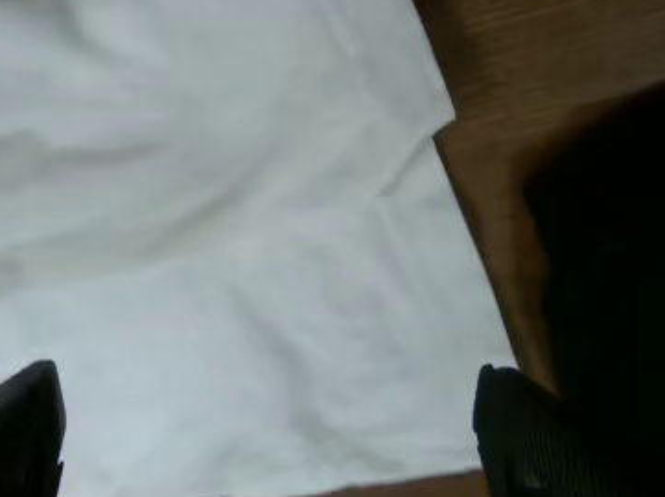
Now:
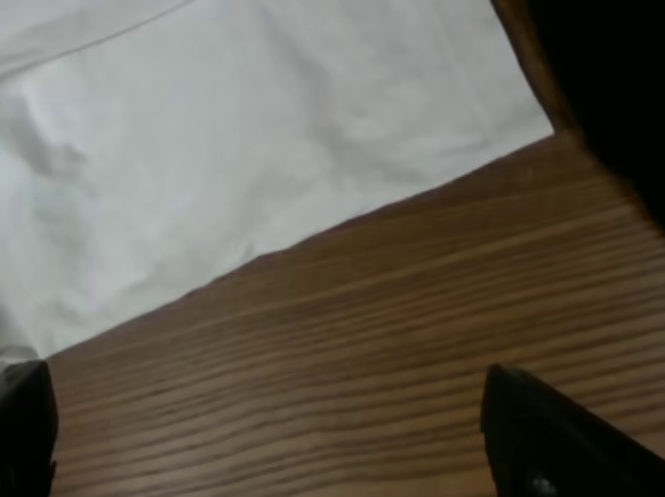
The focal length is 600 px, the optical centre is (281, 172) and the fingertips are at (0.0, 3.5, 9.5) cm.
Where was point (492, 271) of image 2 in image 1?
out of view
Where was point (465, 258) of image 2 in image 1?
out of view
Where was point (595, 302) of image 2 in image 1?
out of view
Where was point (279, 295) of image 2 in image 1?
out of view
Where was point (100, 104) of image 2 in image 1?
[45, 350]
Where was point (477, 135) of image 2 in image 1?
[469, 440]
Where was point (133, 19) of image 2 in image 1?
[74, 279]
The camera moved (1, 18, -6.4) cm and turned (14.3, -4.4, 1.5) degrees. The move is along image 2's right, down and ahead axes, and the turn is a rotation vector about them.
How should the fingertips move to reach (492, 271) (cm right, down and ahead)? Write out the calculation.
In image 1: out of view, so can't triangulate
Estimated depth ≈ 27.5 cm
Right of the camera = (x − centre x) × depth / focal length = (492 − 281) × 27.5 / 600 = 9.7 cm
Down from the camera = (y − centre y) × depth / focal length = (271 − 172) × 27.5 / 600 = 4.5 cm
From the fingertips = (right, down, depth) − fingertips = (9.7, 4.5, 27.5) − (0.0, 3.5, 9.5) = (9.7, 1.0, 18.0) cm
Would closing now pinch that exact spot? no
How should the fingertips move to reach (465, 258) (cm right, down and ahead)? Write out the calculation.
In image 1: out of view, so can't triangulate
Estimated depth ≈ 27.7 cm
Right of the camera = (x − centre x) × depth / focal length = (465 − 281) × 27.7 / 600 = 8.5 cm
Down from the camera = (y − centre y) × depth / focal length = (258 − 172) × 27.7 / 600 = 4.0 cm
From the fingertips = (right, down, depth) − fingertips = (8.5, 4.0, 27.7) − (0.0, 3.5, 9.5) = (8.5, 0.5, 18.2) cm
Would closing now pinch that exact spot? no
